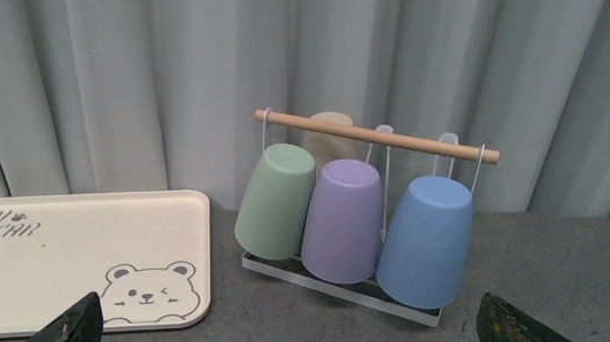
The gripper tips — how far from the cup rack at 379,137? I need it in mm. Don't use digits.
four hundred fourteen millimetres
